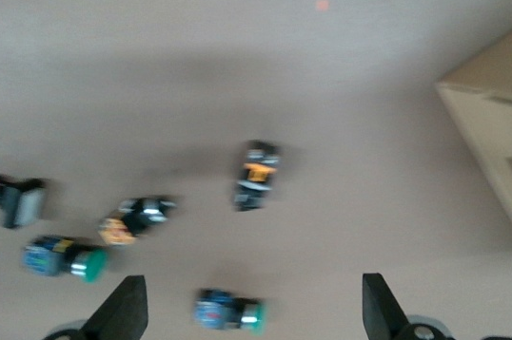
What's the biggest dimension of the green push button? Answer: ~3.2 inches
